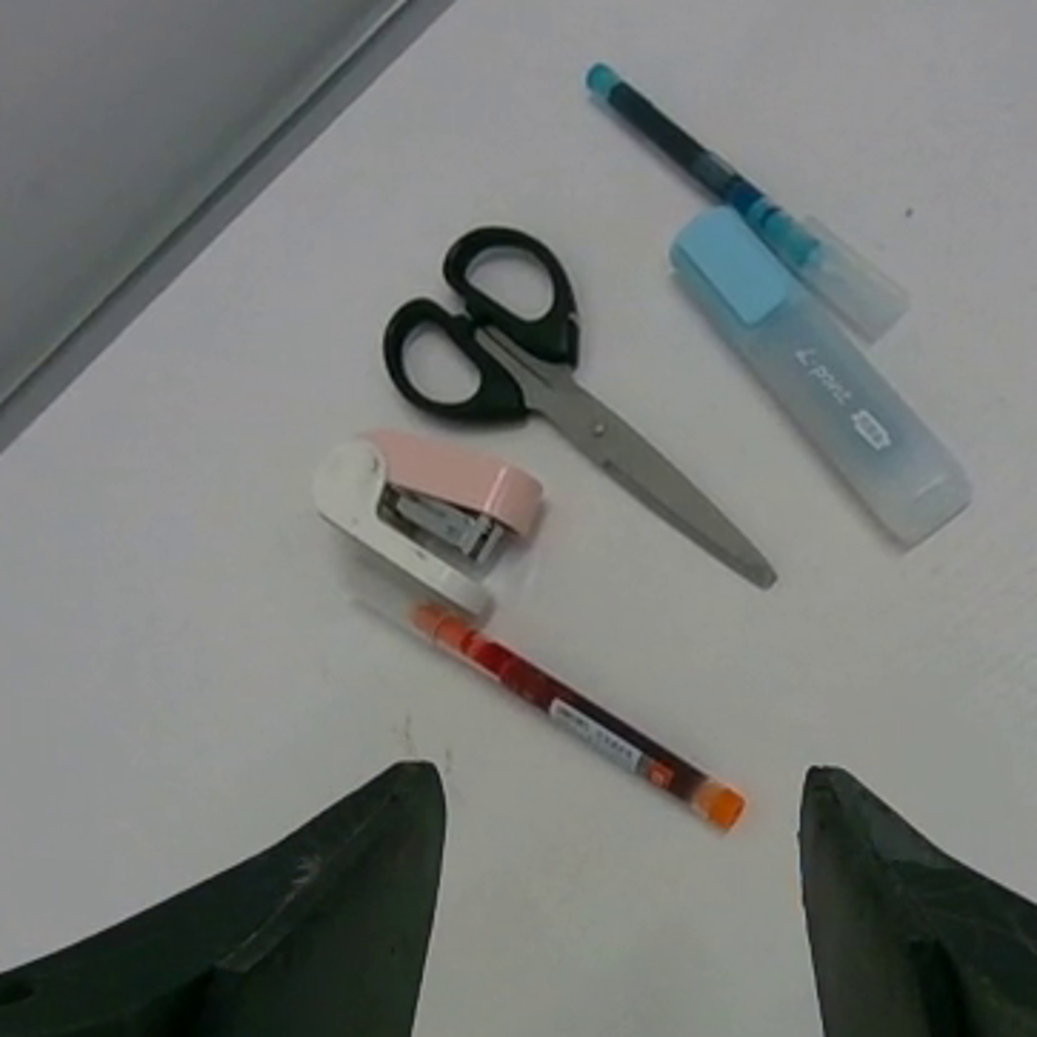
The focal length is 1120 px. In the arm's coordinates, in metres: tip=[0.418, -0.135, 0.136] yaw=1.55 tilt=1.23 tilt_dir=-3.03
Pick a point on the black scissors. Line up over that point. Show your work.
Black scissors: pixel (521, 358)
Where the gripper would land: (845, 896)
Gap right in the image: about -0.086 m
Gap up in the image: about 0.164 m
Image right, in the arm's axes = (cos(yaw), sin(yaw)) = (cos(1.55), sin(1.55)) = (0.021, 1.000)
Image up, in the arm's axes = (-sin(yaw), cos(yaw)) = (-1.000, 0.021)
Move = gap right * image right + gap up * image up = -0.086 * (0.021, 1.000) + 0.164 * (-1.000, 0.021) = (-0.166, -0.083) m
Goal = tip + move = (0.418, -0.135) + (-0.166, -0.083) = (0.252, -0.218) m
Length of the move = sqrt((-0.166)^2 + (-0.083)^2) = 0.186 m
Lined up before moving (within 0.02 m)? 0.186 >= 0.02, so no
